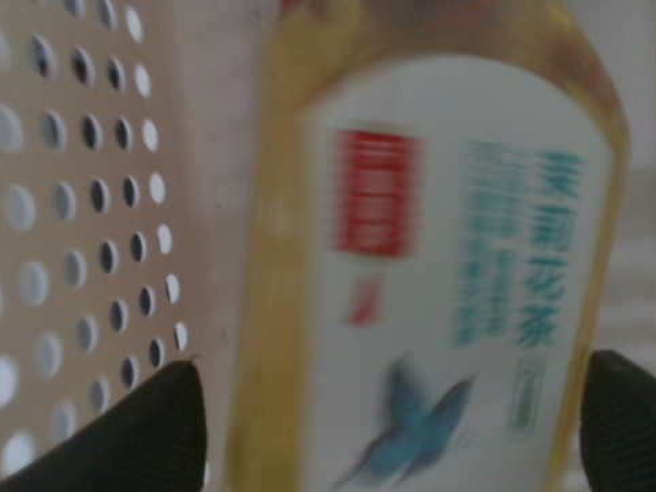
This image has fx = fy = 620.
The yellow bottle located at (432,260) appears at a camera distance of 11.7 cm.
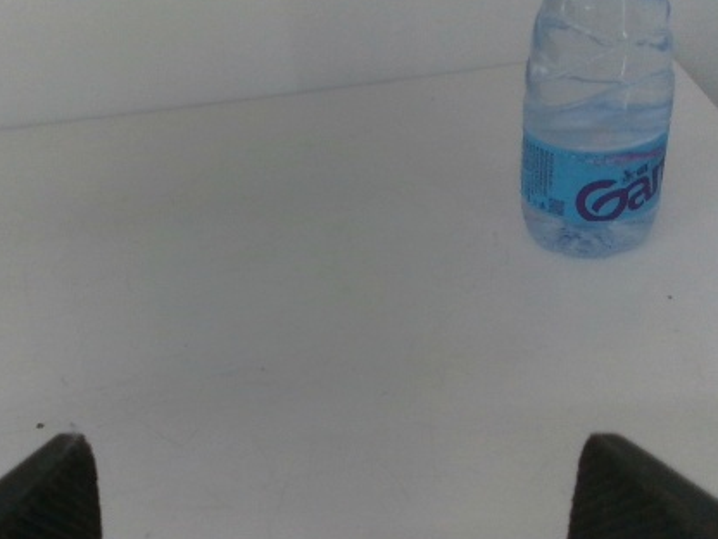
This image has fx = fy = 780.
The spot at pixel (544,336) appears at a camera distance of 36.4 cm.
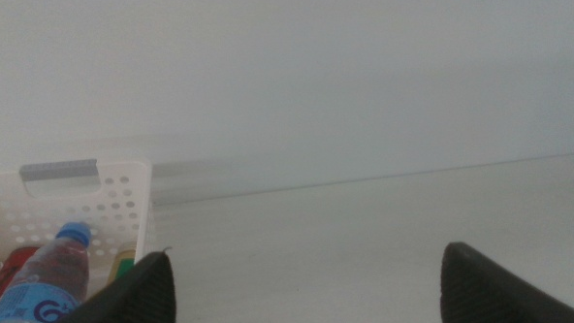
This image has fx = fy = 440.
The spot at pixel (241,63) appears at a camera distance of 51.5 cm.
